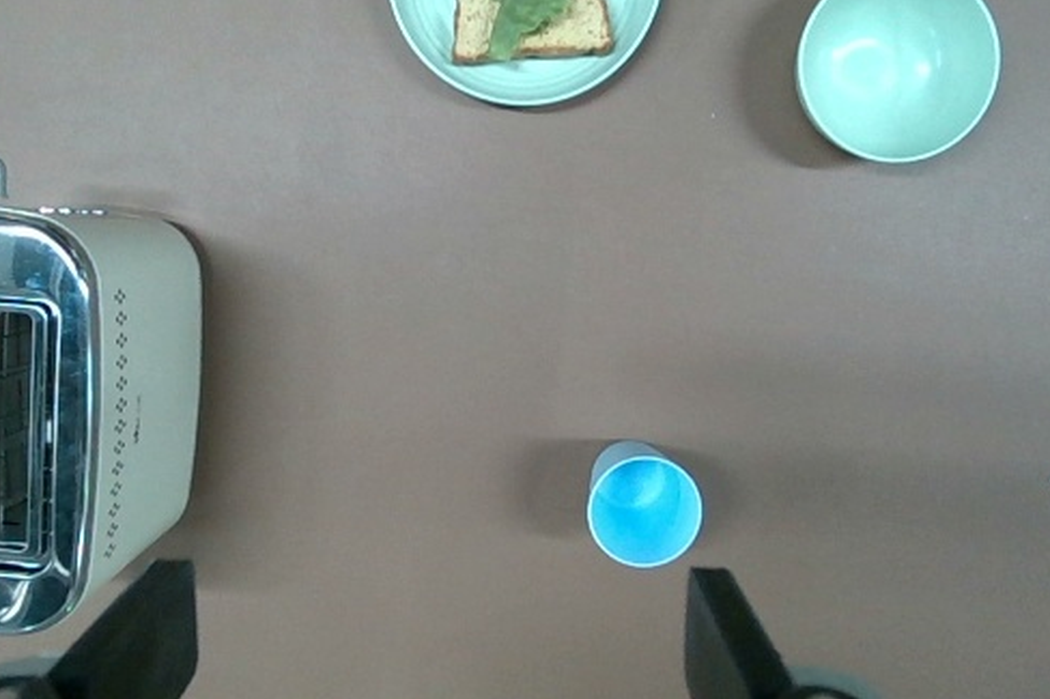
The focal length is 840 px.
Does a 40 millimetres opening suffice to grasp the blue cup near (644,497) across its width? No.
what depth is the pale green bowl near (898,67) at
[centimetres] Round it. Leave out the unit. 60
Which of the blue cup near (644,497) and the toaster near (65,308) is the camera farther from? blue cup
